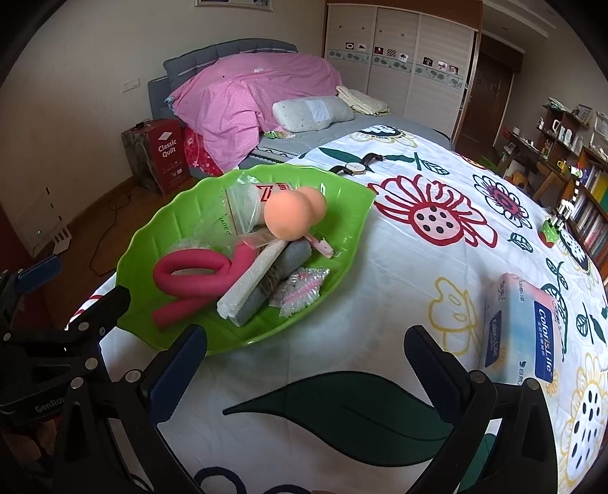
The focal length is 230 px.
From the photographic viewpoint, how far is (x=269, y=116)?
1.204 m

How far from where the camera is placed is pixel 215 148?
4.170 feet

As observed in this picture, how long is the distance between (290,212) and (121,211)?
189.4 centimetres

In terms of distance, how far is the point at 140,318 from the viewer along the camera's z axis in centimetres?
14.1

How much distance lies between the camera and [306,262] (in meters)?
0.202

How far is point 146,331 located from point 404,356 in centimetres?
19.2

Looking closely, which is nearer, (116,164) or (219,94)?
(219,94)

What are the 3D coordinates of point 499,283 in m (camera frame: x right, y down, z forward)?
(0.183, 0.024, 0.162)

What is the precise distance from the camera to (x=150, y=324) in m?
0.142

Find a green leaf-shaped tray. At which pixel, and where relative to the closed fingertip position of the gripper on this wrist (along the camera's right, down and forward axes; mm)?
[342, 212], offset (35, -81, 94)

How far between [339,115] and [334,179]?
5.206 feet

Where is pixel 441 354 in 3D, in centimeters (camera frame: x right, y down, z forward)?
(5.4, 3.8, 7.6)

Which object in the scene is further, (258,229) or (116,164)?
(116,164)

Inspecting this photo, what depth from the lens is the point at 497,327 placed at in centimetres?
13.9

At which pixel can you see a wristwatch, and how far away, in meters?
(355, 167), 0.328 meters

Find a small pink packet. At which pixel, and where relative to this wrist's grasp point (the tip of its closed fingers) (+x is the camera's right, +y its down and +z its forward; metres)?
(304, 288), offset (-0.001, -0.015, 0.033)

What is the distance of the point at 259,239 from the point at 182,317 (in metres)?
0.080

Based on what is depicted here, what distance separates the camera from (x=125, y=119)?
1.223m

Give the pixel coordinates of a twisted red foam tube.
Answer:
(198,275)

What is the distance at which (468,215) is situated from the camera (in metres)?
0.272

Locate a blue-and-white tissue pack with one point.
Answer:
(524,326)

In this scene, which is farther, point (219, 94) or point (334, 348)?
point (219, 94)
